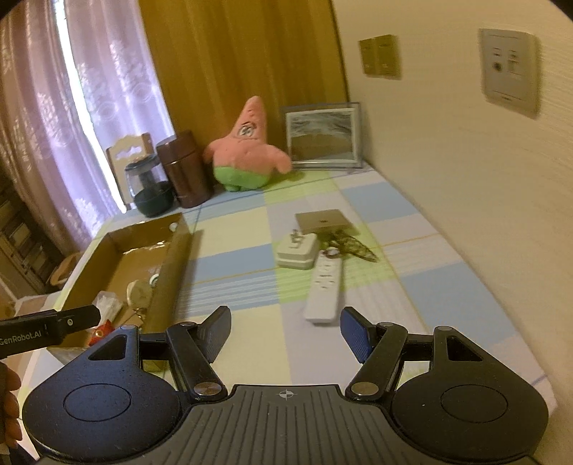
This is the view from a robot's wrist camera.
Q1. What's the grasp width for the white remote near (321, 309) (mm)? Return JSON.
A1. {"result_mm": 39}

